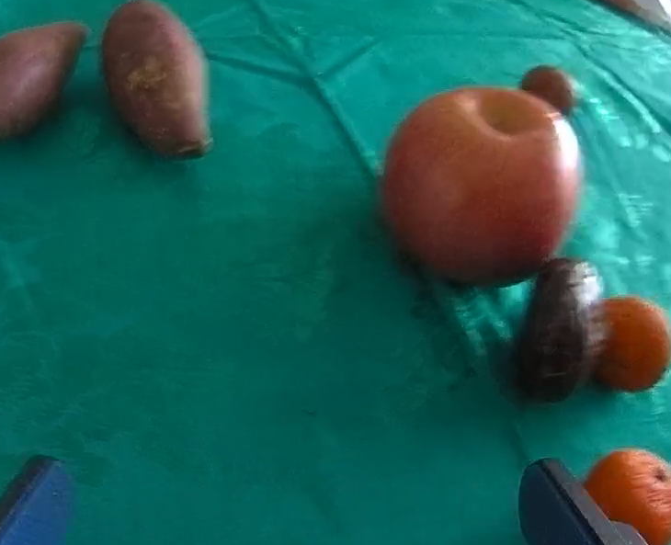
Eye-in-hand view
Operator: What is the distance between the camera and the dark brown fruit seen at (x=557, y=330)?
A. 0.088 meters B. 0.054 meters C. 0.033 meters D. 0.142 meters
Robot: D
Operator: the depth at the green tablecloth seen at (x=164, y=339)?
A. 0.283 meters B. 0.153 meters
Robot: B
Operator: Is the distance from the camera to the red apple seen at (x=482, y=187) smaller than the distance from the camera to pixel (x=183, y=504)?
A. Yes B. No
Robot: B
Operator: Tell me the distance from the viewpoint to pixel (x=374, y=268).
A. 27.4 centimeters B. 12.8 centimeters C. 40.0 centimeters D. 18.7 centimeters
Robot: D
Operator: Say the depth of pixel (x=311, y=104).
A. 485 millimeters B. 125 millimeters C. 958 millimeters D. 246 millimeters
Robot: D
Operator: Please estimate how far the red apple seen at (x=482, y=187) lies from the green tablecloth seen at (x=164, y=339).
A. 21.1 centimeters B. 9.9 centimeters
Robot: B
